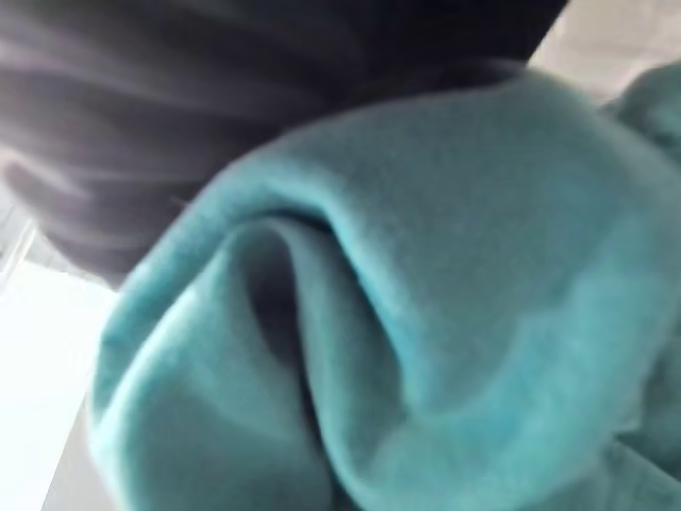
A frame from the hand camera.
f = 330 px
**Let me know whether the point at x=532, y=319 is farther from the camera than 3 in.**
No

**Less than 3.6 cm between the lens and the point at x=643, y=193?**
No

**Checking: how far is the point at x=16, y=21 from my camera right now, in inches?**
2.2 in or so.

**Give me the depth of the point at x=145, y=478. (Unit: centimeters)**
6.1 cm or so.

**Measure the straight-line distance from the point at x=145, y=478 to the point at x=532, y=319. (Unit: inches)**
Close to 2.9 in.

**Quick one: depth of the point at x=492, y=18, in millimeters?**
83 mm, roughly.

